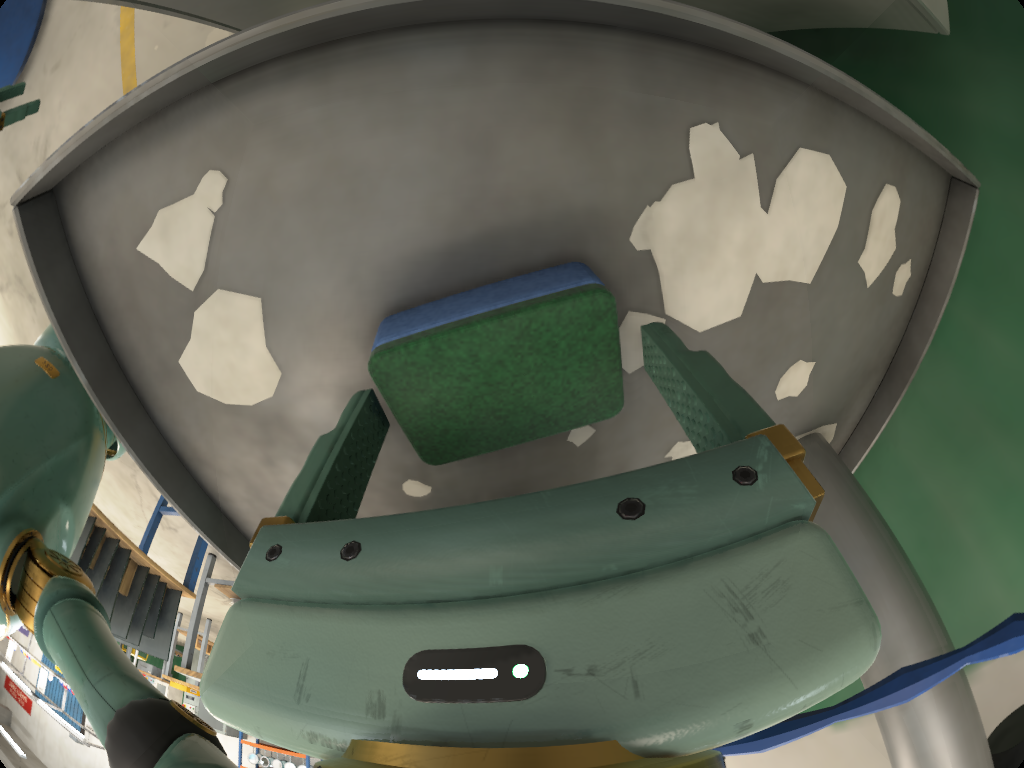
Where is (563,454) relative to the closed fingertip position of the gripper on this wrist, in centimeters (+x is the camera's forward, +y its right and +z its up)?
(7.3, 3.3, -4.5)

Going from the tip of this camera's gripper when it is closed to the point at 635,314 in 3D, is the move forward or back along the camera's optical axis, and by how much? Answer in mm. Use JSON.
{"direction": "forward", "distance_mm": 19}

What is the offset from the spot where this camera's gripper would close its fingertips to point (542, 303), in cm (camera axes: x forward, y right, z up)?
(-2.4, 1.2, 2.5)

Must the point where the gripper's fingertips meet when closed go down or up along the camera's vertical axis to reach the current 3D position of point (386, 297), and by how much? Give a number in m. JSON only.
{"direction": "up", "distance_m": 0.034}

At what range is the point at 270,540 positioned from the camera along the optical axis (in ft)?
0.222

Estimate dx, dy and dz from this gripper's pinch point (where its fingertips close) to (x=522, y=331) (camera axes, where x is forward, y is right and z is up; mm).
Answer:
(-19, 6, 16)

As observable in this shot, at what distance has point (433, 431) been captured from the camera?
0.156 m

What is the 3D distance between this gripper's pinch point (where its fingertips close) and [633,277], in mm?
73

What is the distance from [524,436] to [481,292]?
64 mm

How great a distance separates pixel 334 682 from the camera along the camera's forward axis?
39mm

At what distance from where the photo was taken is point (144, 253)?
0.111 meters

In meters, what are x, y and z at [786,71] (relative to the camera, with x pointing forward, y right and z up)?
(0.096, 0.120, 0.137)

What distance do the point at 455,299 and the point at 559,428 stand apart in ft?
0.231

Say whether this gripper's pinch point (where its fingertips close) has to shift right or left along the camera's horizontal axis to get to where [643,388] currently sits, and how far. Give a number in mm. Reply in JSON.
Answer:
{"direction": "right", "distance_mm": 74}

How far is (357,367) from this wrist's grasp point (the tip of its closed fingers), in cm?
7.2

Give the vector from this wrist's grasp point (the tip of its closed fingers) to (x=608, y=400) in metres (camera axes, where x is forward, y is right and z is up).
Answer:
(0.007, 0.043, -0.010)

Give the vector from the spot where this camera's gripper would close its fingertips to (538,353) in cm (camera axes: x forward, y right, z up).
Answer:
(-1.3, 1.2, 0.9)

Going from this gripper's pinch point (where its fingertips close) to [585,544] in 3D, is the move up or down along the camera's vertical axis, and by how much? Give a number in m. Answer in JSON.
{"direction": "down", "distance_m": 0.027}

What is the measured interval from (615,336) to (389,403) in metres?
0.091

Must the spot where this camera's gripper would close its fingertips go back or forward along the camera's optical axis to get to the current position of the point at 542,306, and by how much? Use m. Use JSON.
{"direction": "back", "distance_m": 0.024}
